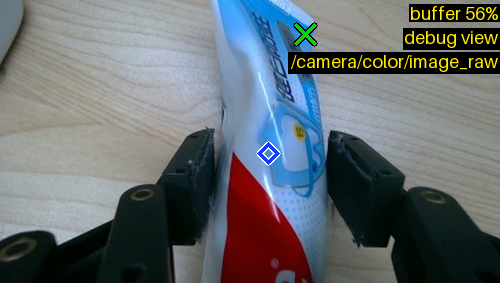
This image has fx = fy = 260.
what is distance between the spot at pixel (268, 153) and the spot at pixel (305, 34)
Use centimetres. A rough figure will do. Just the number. 5
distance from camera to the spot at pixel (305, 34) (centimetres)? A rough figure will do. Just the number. 9
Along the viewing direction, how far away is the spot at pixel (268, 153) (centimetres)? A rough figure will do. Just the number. 7
